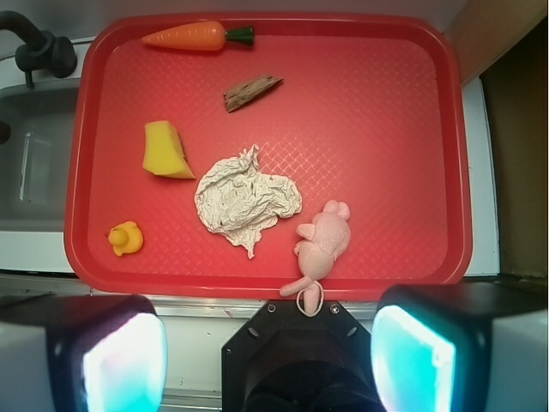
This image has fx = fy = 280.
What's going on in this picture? A camera looks down on a red tray holding a toy carrot, a piece of wood or bark, a yellow sponge-like block, a small yellow duck, crumpled paper and a pink plush toy, with dark gripper parts at the bottom edge.
Does the point at 146,204 sit beyond the 200mm mark from the camera? Yes.
What distance separates the duck at 124,238 from the camera, in millimetres? Tell me briefly. I'd say 281mm.
what depth is the point at 454,59 at
Measure in millimetres. Tell me briefly. 295mm from the camera.
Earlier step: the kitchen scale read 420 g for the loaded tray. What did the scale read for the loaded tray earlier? The scale read 420 g.
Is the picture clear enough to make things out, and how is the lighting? The items on the tray are clear and evenly lit, while the glowing bluish areas at the bottom corners look very bright.
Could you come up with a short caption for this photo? A handful of odds and ends scattered on a red tray.
